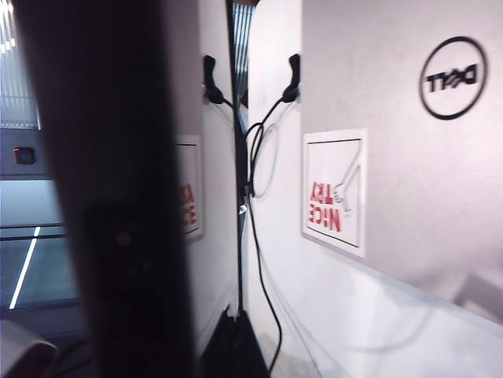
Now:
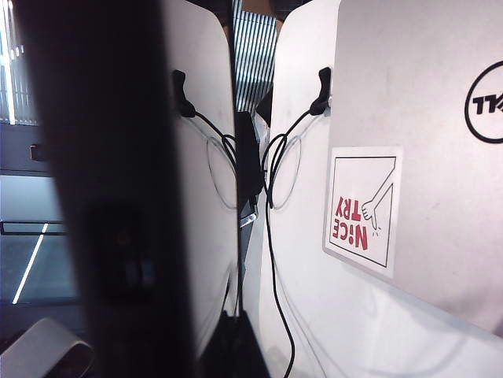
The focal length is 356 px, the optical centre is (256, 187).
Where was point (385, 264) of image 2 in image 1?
[357, 245]
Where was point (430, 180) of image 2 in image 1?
[392, 160]
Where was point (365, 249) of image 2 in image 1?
[338, 231]
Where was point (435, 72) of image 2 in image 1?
[391, 53]
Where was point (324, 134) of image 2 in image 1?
[296, 121]
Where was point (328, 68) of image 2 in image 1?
[298, 55]
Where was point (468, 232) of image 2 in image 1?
[428, 208]
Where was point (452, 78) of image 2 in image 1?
[407, 58]
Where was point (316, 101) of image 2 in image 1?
[288, 89]
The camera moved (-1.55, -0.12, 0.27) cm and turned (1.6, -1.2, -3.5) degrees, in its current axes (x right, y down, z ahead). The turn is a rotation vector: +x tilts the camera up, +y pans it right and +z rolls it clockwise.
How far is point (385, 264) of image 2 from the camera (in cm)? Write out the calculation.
Same point in image 1: (357, 245)
Lens distortion: small
With the camera's turn undone = (357, 245) rotated by (-1.6, 1.2, 3.5) degrees = (362, 262)
Disparity in x = 362 − 385 = -23 px
Pixels from centre = 362 − 256 = 106 px
Depth = (focal length × move right − pixels from centre × move ahead) / disparity = (356 × (-1.55) − 106 × 0.27) / (-23) = (-551.8 − 28.62) / (-23) = -580.42 / (-23) = 25.2 cm
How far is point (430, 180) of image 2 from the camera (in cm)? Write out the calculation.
Same point in image 1: (392, 160)
Lens distortion: small
With the camera's turn undone = (392, 160) rotated by (-1.6, 1.2, 3.5) degrees = (402, 178)
Disparity in x = 402 − 430 = -28 px
Pixels from centre = 402 − 256 = 146 px
Depth = (focal length × move right − pixels from centre × move ahead) / disparity = (356 × (-1.55) − 146 × 0.27) / (-28) = (-551.8 − 39.42) / (-28) = -591.22 / (-28) = 21.1 cm
